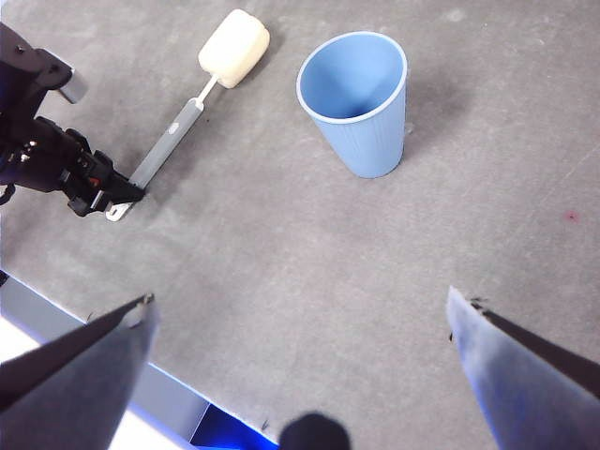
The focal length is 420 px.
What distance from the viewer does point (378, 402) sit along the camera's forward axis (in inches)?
3.02

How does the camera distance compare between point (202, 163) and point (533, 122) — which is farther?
point (202, 163)

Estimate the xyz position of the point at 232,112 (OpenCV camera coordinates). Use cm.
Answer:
(-8.6, -12.8, 48.5)

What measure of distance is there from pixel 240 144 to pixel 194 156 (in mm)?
56

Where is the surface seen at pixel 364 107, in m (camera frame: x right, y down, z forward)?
(0.053, -0.109, 0.396)

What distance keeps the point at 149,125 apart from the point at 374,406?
1.664ft

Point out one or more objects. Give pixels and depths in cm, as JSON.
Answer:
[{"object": "cup", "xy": [361, 103], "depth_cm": 39.3}, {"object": "brush", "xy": [174, 142], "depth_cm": 49.3}]

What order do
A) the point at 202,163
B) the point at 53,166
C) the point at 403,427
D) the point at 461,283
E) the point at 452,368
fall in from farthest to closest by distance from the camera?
the point at 202,163 → the point at 53,166 → the point at 461,283 → the point at 452,368 → the point at 403,427

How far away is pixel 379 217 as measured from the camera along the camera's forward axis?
0.381 m

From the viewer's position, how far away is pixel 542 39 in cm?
39.8

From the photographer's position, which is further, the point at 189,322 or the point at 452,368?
the point at 189,322

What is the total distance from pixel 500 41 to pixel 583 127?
0.120 m

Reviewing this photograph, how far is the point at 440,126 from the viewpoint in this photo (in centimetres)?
39.7

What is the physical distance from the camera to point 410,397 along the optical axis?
0.204ft

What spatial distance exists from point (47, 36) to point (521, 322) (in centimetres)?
76.4

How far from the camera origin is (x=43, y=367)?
72 mm

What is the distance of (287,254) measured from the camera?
0.394 m

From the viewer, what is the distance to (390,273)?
1.174 feet
